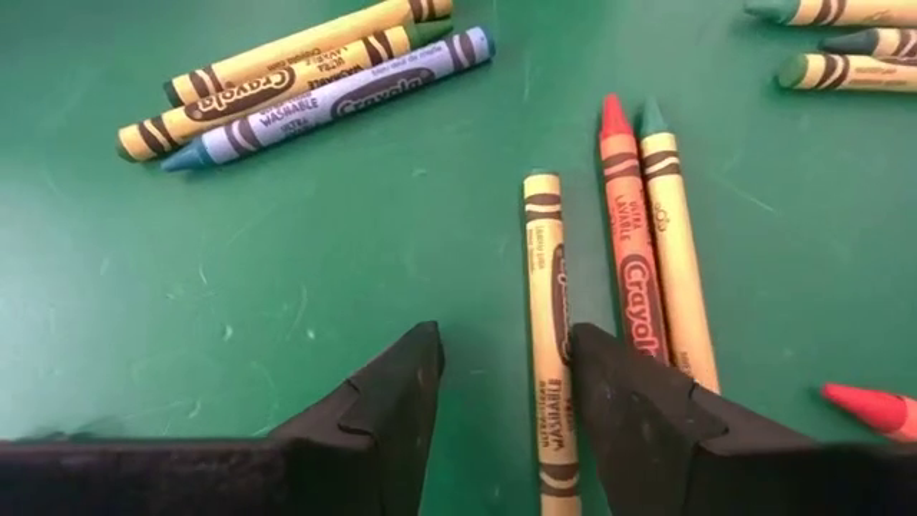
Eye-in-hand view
How far is the red crayon at [629, 244] from my fingertips (cm)? Answer: About 3.7 centimeters.
How far off is the yellow-brown crayon at [545, 316] from the hand's fingertips (cm)? Answer: About 1.1 centimeters.
